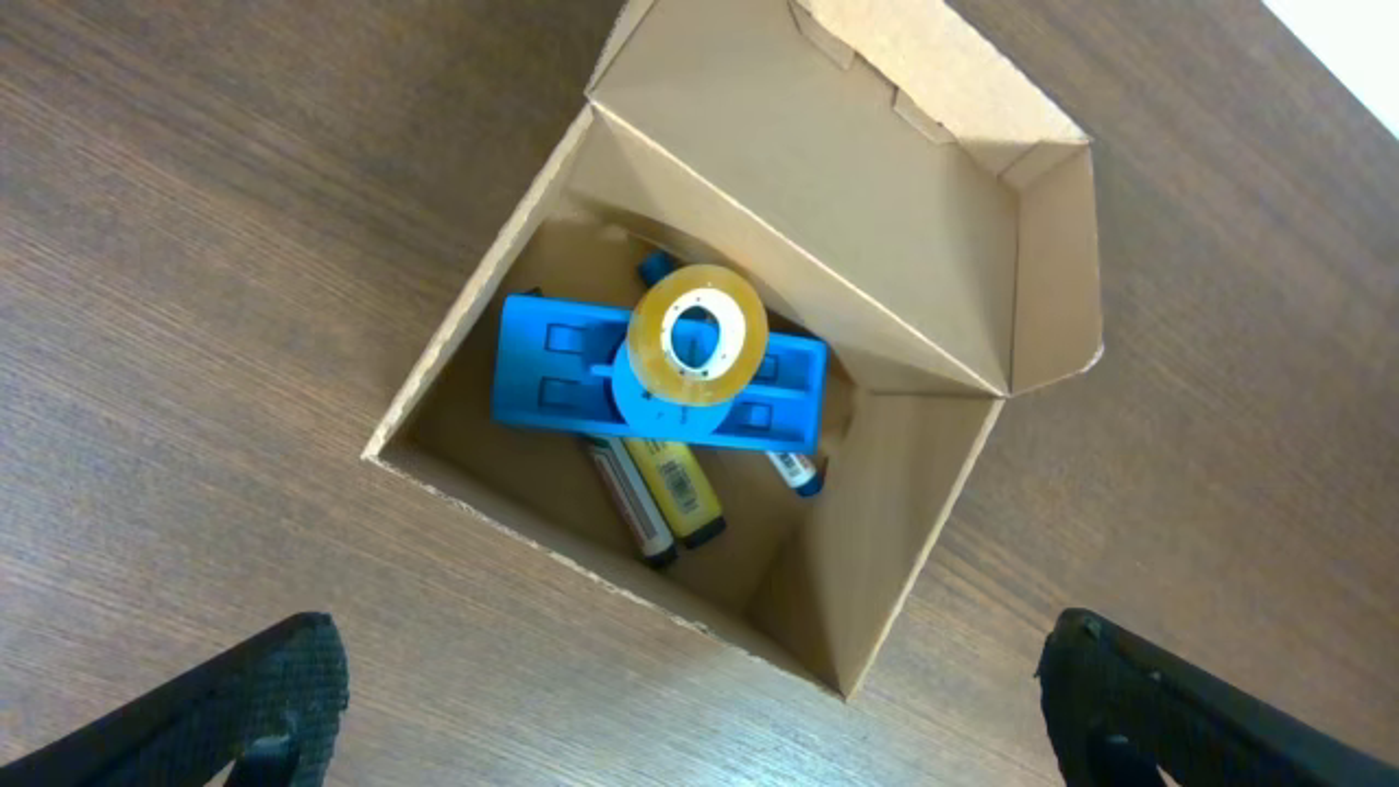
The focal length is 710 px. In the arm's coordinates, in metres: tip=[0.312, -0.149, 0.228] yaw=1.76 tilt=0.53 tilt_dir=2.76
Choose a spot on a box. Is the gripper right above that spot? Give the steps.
Box: at (908, 525)
Going straight down, the gripper lands at: (541, 458)
Offset right in the image ≈ 0.135 m
Offset up in the image ≈ -0.021 m
Image right, in the arm's axes = (cos(yaw), sin(yaw)) = (cos(1.76), sin(1.76)) = (-0.188, 0.982)
Image up, in the arm's axes = (-sin(yaw), cos(yaw)) = (-0.982, -0.188)
Move = offset right · image right + offset up · image up = 0.135 · (-0.188, 0.982) + (-0.021) · (-0.982, -0.188) = (-0.005, 0.137) m
Target = tip + move = (0.312, -0.149) + (-0.005, 0.137) = (0.307, -0.012) m
Length of the move = √((-0.005)² + 0.137²) = 0.137 m
Lined up (within 0.02 m)? 0.137 ≥ 0.02, so no
